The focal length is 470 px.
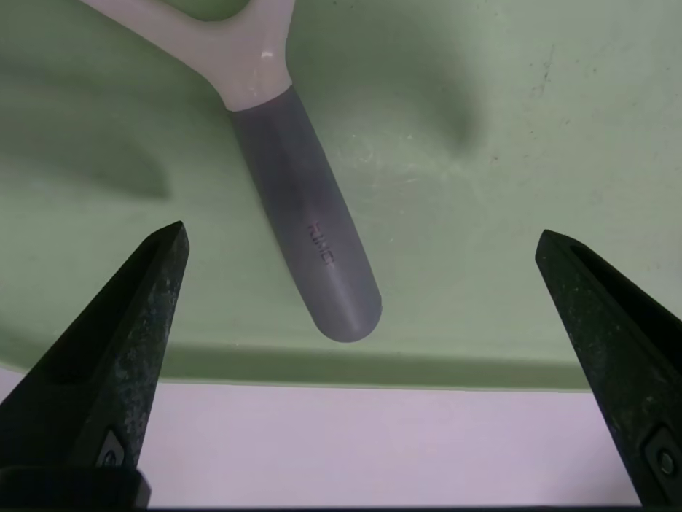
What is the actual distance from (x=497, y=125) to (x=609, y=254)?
0.277ft

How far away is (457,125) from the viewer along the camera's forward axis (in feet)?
0.457

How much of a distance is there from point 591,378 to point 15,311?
16.1 cm

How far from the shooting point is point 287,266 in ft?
0.470

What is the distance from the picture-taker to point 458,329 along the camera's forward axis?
0.196m

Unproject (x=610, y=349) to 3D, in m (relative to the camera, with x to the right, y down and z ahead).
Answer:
(0.053, 0.018, 0.093)

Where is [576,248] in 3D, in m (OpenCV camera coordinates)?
(0.055, -0.002, 0.111)

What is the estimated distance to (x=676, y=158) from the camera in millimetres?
166

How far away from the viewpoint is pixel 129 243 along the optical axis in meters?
0.138

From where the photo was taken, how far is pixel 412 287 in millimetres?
175

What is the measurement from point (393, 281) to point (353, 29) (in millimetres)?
86

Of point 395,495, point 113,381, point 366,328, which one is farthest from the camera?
point 395,495

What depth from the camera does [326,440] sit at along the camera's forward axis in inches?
8.87

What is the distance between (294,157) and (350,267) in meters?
0.037

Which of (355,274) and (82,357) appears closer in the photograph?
(82,357)

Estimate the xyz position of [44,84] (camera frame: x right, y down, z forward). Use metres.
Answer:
(-0.070, -0.041, 0.108)

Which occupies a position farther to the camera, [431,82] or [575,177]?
[575,177]

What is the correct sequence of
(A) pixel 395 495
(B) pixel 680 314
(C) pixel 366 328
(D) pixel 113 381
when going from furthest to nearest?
(A) pixel 395 495
(B) pixel 680 314
(C) pixel 366 328
(D) pixel 113 381

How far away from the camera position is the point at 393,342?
0.628ft

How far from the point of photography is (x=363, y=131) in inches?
5.27

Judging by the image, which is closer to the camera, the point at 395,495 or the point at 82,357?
the point at 82,357

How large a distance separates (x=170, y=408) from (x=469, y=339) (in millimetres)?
127

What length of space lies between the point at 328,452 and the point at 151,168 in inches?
6.61
